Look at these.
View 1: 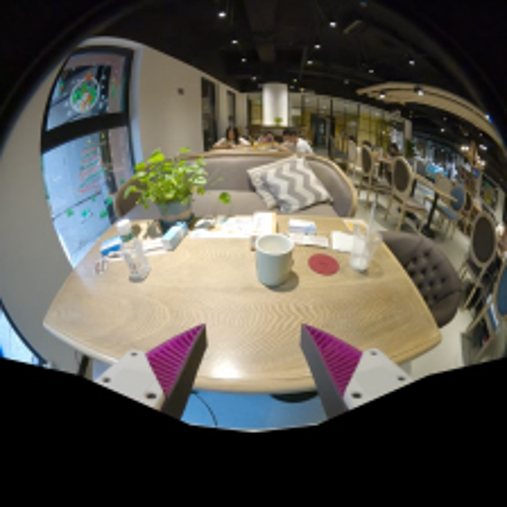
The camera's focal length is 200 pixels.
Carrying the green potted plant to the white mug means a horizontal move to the right in the frame.
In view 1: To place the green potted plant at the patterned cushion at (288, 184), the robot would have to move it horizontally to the right in the image.
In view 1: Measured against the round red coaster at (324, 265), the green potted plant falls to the left in the image.
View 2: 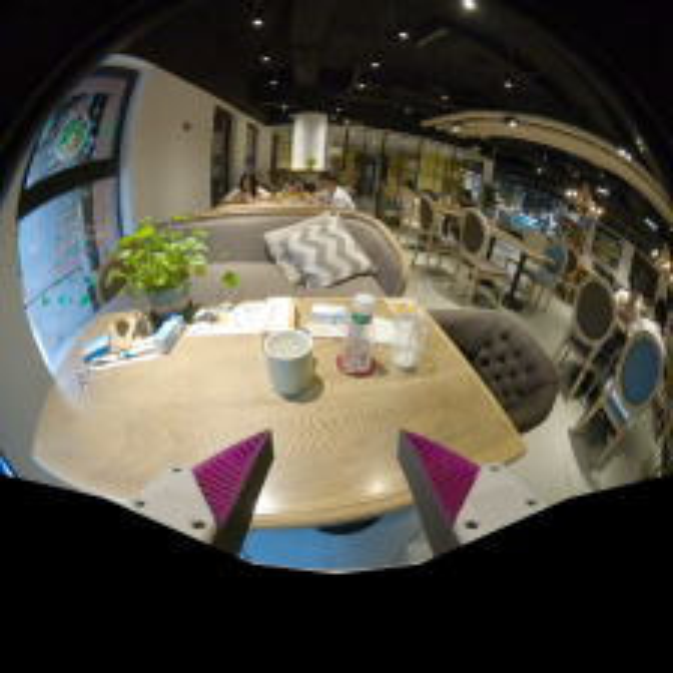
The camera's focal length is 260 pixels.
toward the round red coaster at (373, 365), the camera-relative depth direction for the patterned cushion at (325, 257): closer
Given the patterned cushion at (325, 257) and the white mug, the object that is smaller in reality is the white mug.
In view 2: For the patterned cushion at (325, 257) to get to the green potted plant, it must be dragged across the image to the left.
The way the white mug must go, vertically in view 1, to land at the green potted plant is up.
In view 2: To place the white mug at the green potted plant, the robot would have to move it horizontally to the left in the image.
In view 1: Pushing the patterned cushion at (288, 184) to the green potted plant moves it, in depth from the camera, closer
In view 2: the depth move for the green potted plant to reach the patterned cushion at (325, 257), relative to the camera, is farther
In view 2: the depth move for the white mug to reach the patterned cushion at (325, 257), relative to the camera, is farther
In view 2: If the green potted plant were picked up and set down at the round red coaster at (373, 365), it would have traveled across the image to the right.
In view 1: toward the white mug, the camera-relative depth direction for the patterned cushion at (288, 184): closer
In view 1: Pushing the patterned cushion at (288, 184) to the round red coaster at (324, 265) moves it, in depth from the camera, closer
